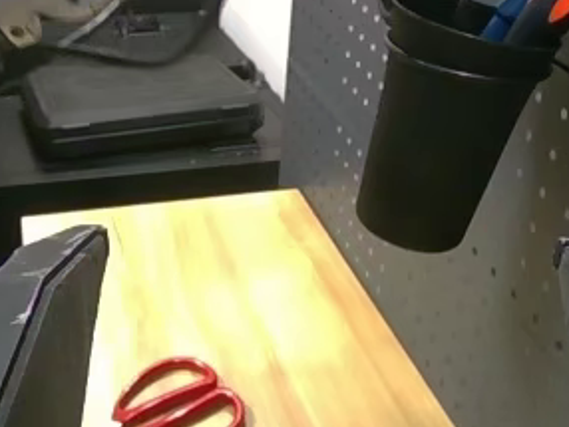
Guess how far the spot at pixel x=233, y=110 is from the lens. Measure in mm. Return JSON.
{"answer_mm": 1160}
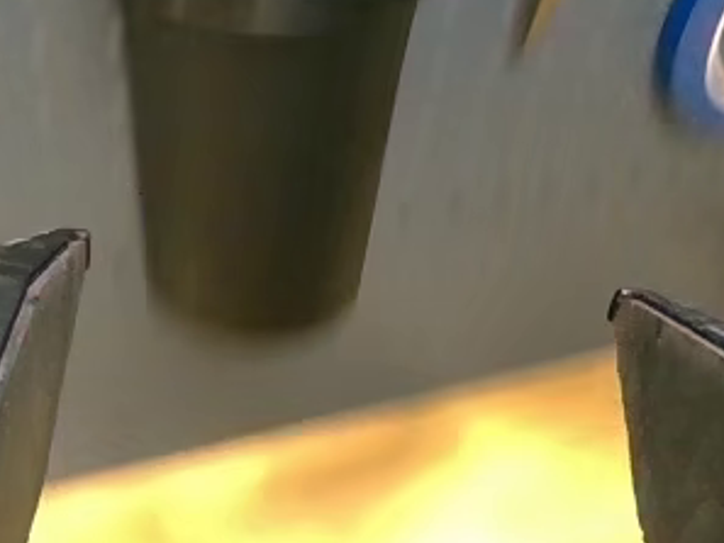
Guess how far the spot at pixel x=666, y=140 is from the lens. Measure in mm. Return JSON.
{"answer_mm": 432}
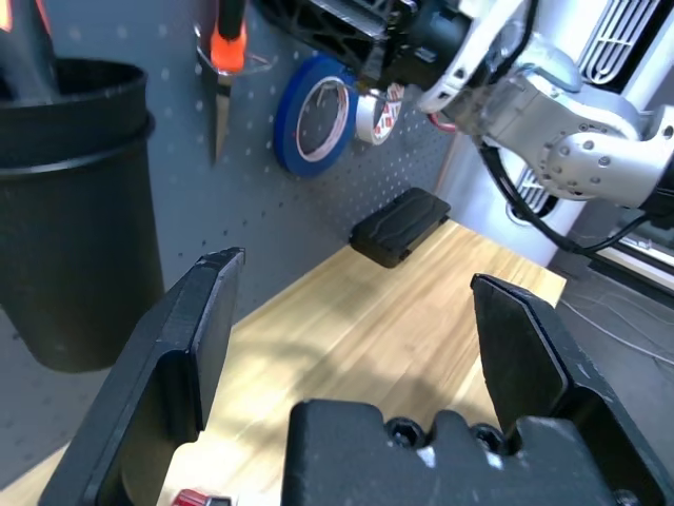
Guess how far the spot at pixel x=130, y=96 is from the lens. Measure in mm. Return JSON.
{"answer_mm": 148}
